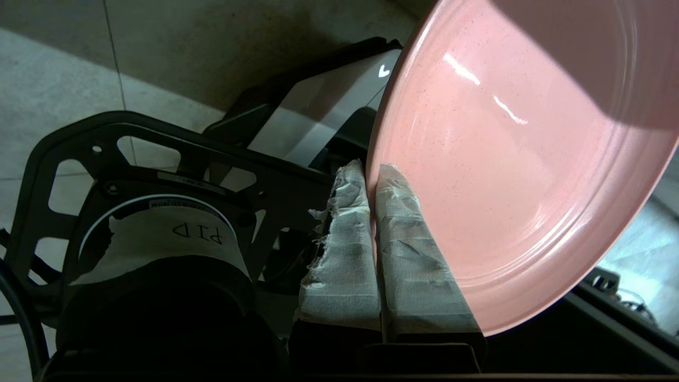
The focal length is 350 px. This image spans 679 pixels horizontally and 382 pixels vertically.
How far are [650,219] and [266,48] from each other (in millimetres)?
1886

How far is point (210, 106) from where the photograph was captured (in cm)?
61.8

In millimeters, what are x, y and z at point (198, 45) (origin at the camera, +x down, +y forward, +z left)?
(-253, 569, 236)

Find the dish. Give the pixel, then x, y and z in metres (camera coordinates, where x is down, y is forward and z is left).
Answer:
(508, 175), at (-0.012, 0.190, -0.094)

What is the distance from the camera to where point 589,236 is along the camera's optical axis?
0.662 ft

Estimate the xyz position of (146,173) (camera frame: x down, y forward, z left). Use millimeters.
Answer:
(-14, 198, 113)

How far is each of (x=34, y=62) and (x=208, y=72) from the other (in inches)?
9.43

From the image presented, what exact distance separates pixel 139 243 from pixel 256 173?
95 millimetres

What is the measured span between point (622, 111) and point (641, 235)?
1918mm

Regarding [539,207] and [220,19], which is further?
[220,19]

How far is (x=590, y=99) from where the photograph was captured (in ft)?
0.614

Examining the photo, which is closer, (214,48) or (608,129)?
(608,129)

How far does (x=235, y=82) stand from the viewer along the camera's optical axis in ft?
2.027

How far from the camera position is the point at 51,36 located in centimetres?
48.8

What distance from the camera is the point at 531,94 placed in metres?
0.175

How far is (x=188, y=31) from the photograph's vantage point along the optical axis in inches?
21.79

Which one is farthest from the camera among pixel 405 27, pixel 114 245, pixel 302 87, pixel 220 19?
pixel 405 27

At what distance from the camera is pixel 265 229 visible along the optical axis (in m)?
0.261
